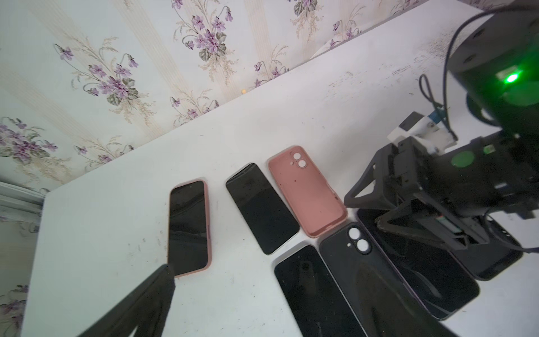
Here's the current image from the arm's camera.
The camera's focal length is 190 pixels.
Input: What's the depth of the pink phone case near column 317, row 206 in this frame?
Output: 12 inches
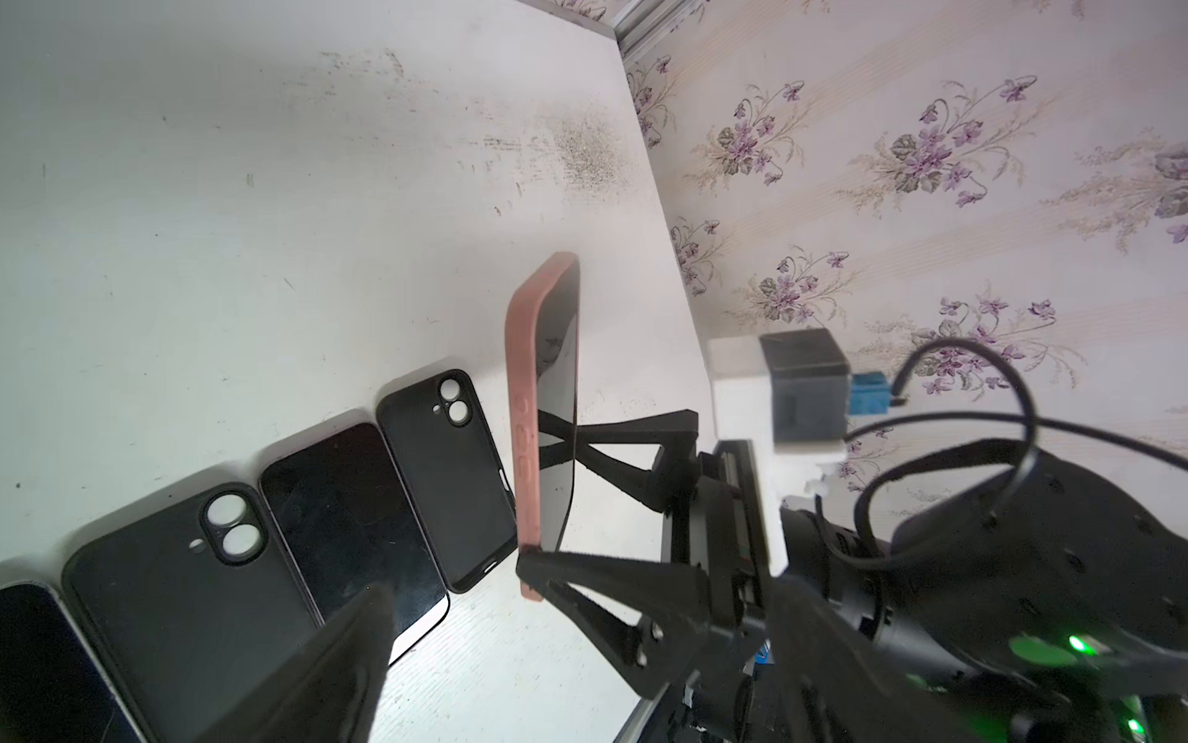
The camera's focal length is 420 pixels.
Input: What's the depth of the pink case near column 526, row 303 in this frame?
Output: 6 inches
